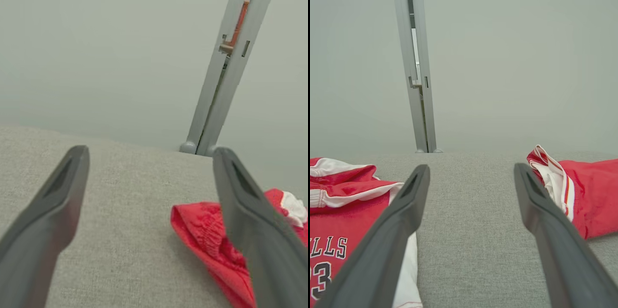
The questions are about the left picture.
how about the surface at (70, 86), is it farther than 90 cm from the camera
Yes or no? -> no
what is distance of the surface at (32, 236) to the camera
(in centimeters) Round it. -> approx. 7 cm
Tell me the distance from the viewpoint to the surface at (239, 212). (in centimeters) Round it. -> approx. 8 cm
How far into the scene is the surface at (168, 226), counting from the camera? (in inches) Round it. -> approx. 12 in
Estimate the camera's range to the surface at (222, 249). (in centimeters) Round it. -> approx. 24 cm
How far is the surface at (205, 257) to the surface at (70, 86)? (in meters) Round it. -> approx. 0.55 m
